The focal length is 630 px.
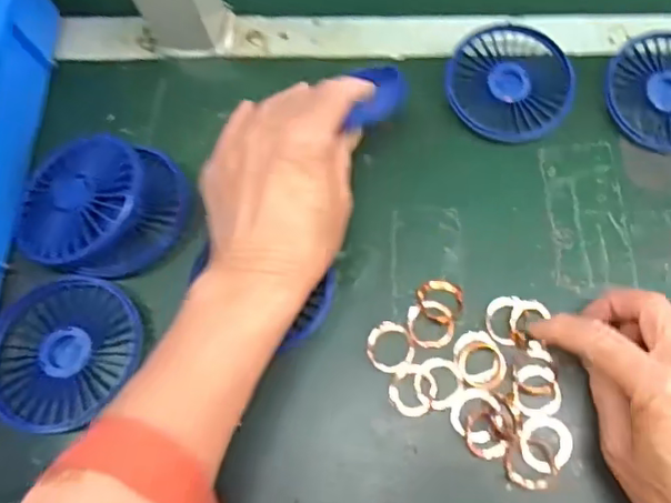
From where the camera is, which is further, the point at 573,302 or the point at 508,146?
the point at 508,146

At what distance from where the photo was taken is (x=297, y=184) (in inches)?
12.81

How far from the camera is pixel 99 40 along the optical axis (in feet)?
1.626

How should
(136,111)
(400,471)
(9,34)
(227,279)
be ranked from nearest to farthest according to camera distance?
(227,279), (400,471), (9,34), (136,111)

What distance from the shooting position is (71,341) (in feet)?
1.334

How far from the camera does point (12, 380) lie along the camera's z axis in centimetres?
40.7

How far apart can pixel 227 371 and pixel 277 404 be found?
0.078 m

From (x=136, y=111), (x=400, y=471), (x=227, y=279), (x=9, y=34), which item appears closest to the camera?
(x=227, y=279)

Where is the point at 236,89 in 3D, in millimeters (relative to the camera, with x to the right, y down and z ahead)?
(-72, -122, 479)

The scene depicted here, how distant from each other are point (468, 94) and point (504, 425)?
0.717 feet

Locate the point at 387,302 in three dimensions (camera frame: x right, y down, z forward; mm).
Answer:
(34, 31, 391)

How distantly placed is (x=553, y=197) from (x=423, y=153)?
9.2cm

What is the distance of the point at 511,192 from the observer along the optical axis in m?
0.405

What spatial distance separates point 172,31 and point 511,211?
263mm

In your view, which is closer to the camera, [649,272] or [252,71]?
[649,272]

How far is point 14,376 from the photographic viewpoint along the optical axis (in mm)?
409

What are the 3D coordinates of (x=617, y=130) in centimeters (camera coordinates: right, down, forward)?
(19.5, -8.3, 40.5)

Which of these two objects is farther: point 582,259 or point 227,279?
point 582,259

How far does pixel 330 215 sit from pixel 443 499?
0.169 metres

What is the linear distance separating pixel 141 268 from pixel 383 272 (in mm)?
149

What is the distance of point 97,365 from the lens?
0.401 meters

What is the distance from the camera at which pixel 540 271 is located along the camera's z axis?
0.385m

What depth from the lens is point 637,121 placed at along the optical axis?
1.317 ft
